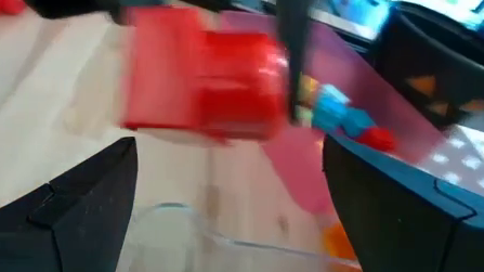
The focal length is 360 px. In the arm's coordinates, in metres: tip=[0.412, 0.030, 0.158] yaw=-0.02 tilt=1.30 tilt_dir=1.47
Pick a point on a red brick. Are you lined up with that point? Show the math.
Red brick: at (205, 81)
Going straight down, the gripper lands at: (240, 156)
Gap right in the picture: about -0.019 m
Gap up in the picture: about -0.003 m
Picture right, in the arm's axes = (cos(yaw), sin(yaw)) = (cos(-0.02), sin(-0.02)) = (1.000, -0.020)
Picture up, in the arm's axes = (-sin(yaw), cos(yaw)) = (0.020, 1.000)
Move = gap right * picture right + gap up * picture up = -0.019 * (1.000, -0.020) + (-0.003) * (0.020, 1.000) = (-0.019, -0.003) m
Goal = tip + move = (0.412, 0.030) + (-0.019, -0.003) = (0.393, 0.027) m
Length of the move = sqrt((-0.019)^2 + (-0.003)^2) = 0.019 m
Lined up (within 0.02 m)? 0.019 < 0.02, so yes
